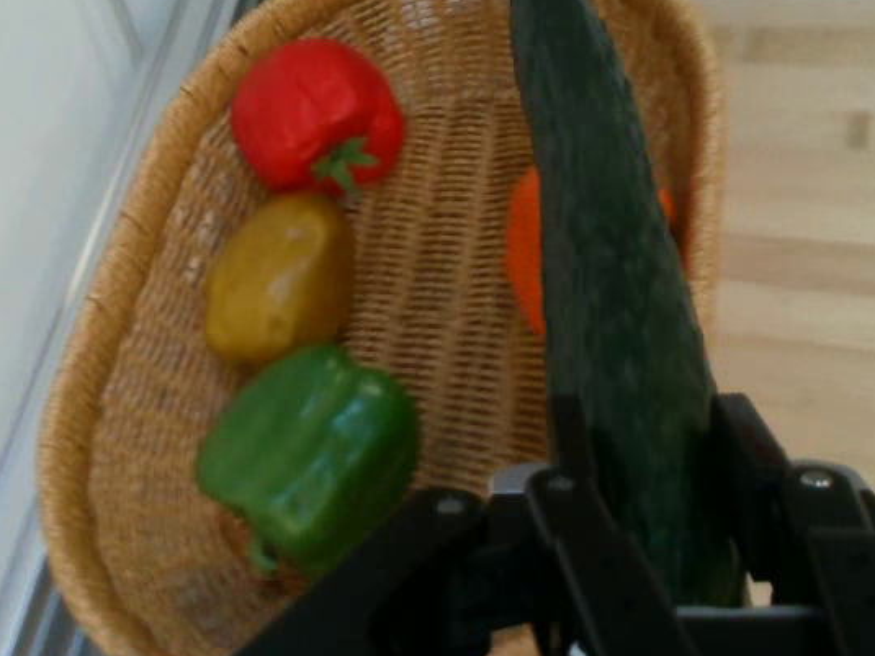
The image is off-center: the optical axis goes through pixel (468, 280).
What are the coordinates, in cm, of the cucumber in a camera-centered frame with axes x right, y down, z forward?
[2.9, 1.1, 18.0]
